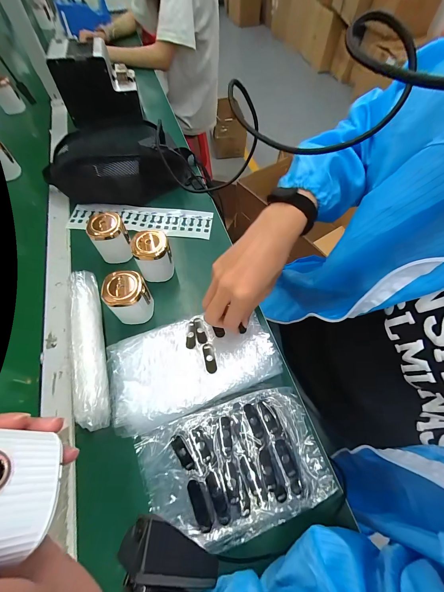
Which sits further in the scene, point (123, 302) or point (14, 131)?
point (14, 131)

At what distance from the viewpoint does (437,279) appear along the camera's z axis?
19.6 centimetres

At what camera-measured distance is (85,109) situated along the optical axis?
625 mm

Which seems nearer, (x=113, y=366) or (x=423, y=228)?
(x=423, y=228)

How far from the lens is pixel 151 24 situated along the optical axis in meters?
1.146

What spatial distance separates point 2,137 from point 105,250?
2.457 ft

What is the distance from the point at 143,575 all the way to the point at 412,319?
11.54 inches

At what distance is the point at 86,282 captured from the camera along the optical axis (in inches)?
14.93

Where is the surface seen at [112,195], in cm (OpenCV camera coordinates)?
(-23.0, -21.1, 51.1)

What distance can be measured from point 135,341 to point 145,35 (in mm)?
1701

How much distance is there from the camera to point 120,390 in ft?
1.019

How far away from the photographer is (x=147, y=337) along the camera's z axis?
0.346 meters

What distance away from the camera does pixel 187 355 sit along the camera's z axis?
1.091ft

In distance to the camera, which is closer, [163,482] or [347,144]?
[347,144]

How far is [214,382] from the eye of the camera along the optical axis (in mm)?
314

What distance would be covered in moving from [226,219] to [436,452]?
1.175 meters

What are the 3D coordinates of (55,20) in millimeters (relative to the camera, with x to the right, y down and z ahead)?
(-776, -1285, 1134)

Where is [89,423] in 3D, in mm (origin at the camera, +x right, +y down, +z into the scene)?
(-157, 152, 288)

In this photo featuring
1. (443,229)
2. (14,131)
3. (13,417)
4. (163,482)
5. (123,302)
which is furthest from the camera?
(14,131)

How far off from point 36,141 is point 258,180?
2.519 feet

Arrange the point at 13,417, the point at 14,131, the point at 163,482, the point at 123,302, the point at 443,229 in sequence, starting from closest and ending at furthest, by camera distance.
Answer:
1. the point at 13,417
2. the point at 443,229
3. the point at 163,482
4. the point at 123,302
5. the point at 14,131

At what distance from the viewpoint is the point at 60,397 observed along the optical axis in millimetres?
331

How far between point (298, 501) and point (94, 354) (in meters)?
0.306
